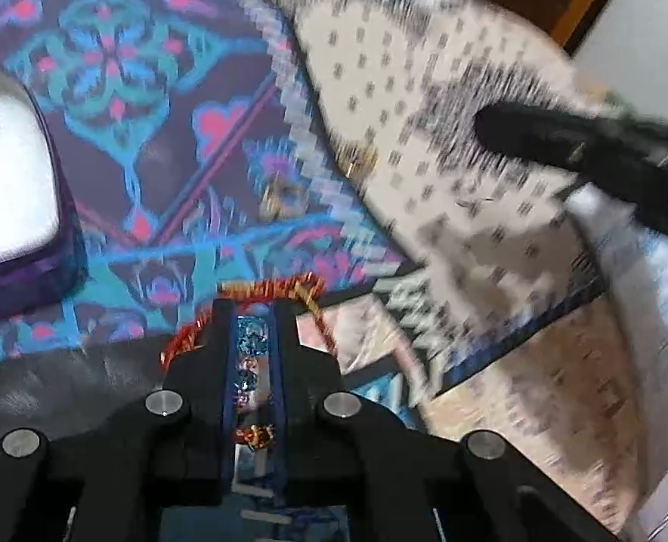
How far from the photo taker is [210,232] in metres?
0.180

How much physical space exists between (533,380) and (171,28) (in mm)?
246

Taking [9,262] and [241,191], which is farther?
[241,191]

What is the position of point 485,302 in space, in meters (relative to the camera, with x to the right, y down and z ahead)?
(0.073, 0.017, 0.215)

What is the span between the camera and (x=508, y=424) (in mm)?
176

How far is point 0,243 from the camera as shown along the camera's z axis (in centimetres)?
11.1

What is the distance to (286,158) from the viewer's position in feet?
0.712

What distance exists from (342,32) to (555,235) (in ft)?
0.572

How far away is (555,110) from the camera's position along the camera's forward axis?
0.139 meters

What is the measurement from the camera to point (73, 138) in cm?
16.9

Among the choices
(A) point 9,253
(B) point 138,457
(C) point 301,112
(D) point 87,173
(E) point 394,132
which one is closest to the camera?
(B) point 138,457

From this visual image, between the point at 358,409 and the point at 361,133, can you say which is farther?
the point at 361,133

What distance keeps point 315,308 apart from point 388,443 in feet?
0.343

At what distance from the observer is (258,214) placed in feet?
0.637

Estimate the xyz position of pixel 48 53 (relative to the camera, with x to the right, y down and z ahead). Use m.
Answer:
(-0.134, -0.101, 0.172)

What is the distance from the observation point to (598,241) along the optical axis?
0.708ft

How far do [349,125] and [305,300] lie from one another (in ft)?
0.373

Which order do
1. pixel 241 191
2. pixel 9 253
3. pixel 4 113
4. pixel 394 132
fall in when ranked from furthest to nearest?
pixel 394 132 > pixel 241 191 > pixel 4 113 > pixel 9 253

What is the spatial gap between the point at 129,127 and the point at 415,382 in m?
0.159

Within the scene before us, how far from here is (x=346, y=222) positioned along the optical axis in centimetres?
21.0

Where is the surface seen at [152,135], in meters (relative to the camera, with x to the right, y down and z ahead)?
(-0.079, -0.058, 0.185)
